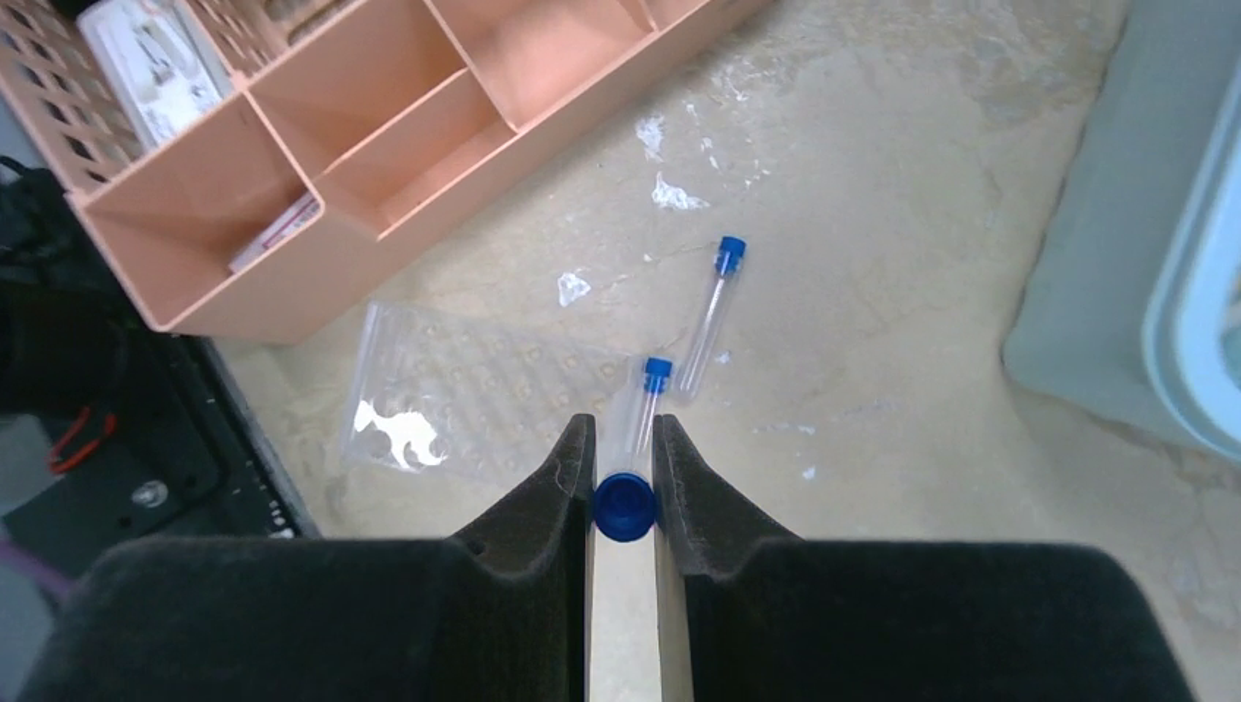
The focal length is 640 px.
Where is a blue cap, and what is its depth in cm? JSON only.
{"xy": [622, 493], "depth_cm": 12.4}
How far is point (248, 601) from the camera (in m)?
0.032
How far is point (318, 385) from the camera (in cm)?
33.3
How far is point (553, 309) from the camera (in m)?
0.328
